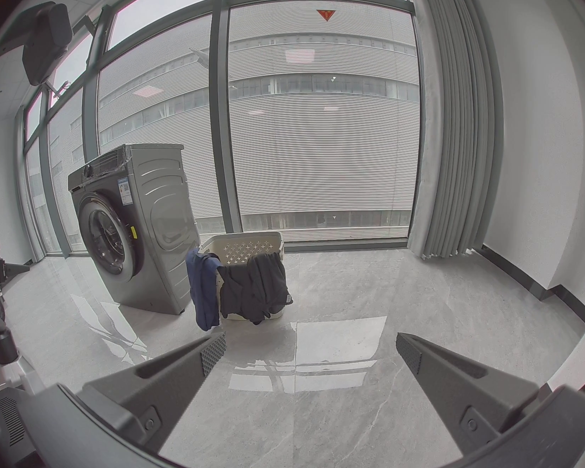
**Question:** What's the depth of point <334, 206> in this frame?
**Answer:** roughly 138.7 centimetres

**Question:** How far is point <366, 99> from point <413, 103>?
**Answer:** roughly 38.7 centimetres

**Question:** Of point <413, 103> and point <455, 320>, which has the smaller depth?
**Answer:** point <455, 320>

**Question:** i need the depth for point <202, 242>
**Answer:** roughly 152.5 centimetres

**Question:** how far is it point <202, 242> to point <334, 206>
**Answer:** roughly 114.6 centimetres

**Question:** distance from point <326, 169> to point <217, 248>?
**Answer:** roughly 90.8 centimetres

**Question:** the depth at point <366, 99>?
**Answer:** roughly 108.0 centimetres

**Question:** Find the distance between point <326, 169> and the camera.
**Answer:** roughly 128.7 centimetres

